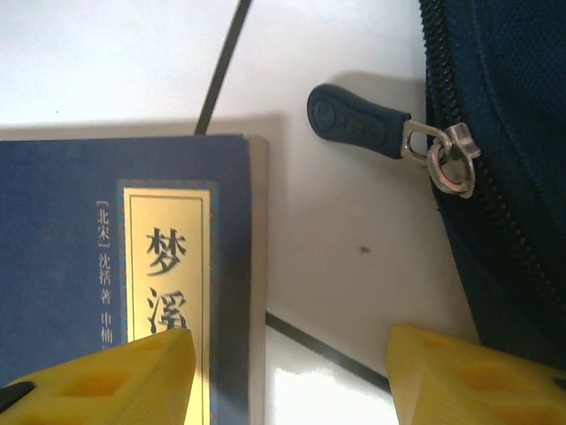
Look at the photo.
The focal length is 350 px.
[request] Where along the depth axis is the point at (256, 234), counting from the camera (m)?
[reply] 0.094 m
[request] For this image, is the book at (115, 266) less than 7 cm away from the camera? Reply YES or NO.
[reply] NO
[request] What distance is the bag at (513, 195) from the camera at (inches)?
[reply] 2.7 in
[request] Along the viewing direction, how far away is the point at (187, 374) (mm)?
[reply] 87 mm
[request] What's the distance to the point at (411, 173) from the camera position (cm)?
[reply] 8.7 cm
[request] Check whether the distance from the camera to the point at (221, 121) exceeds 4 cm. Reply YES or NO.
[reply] YES
